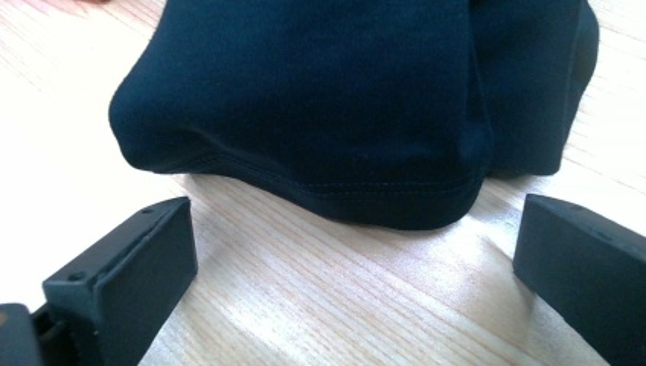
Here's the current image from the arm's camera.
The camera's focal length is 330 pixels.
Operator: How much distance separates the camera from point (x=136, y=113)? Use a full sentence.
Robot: Point (x=136, y=113) sits 7.4 cm from the camera.
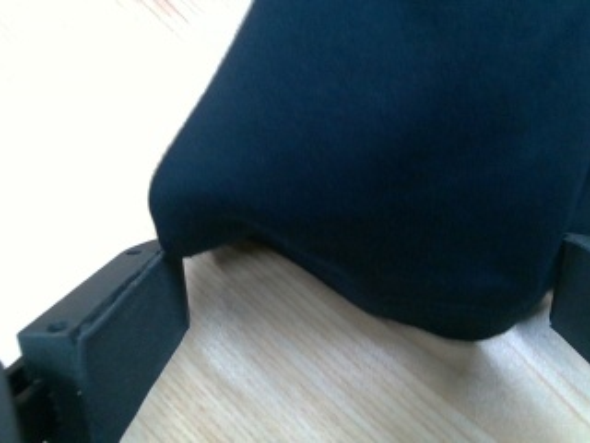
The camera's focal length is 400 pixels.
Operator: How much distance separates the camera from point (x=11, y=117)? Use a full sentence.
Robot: Point (x=11, y=117) sits 11.8 cm from the camera.
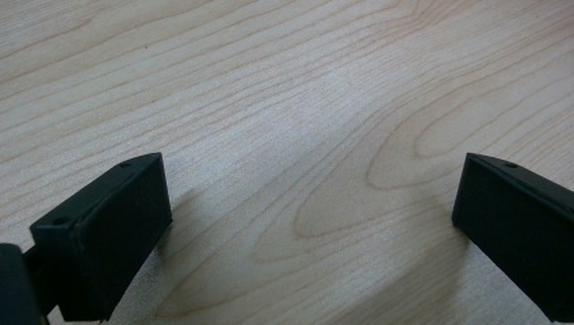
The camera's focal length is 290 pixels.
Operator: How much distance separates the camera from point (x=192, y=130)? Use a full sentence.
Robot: Point (x=192, y=130) sits 13.5 cm from the camera.
